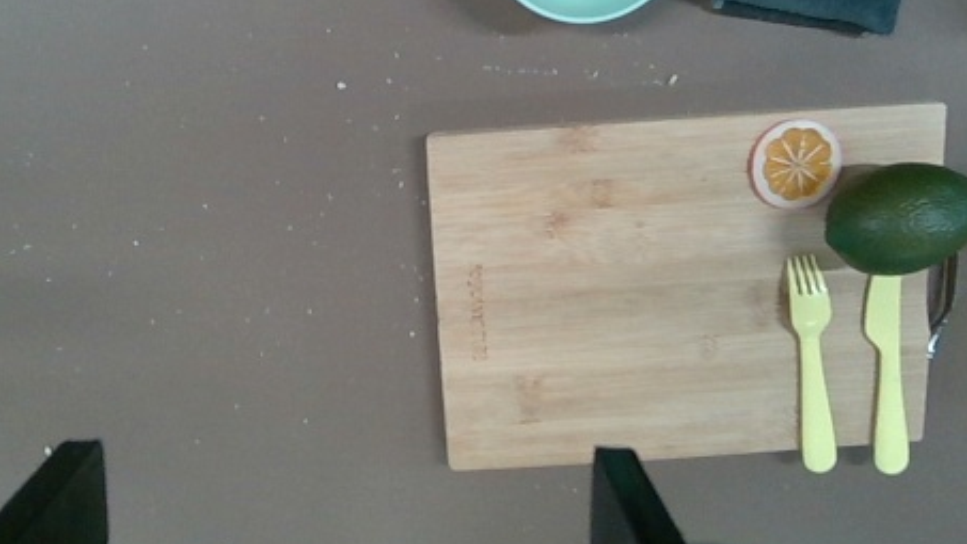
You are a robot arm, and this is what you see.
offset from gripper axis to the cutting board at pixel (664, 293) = 18.2 centimeters to the right, 6.8 centimeters down.
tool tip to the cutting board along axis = 37.3 centimeters.
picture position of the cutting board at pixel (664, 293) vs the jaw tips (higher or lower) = Higher.
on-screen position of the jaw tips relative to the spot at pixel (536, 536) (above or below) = Above.
